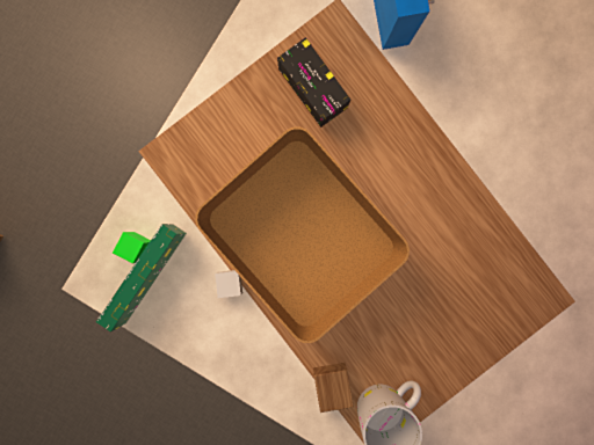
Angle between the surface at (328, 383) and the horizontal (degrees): 0°
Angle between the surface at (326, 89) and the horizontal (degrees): 0°
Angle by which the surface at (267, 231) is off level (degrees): 0°
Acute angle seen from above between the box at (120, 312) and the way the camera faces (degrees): 33°
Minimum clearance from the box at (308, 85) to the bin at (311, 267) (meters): 0.032 m
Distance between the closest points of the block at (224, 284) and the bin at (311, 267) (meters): 0.008 m
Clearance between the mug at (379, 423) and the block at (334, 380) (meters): 0.010 m
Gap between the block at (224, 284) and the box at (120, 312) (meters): 0.073 m
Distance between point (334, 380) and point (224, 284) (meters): 0.213 m
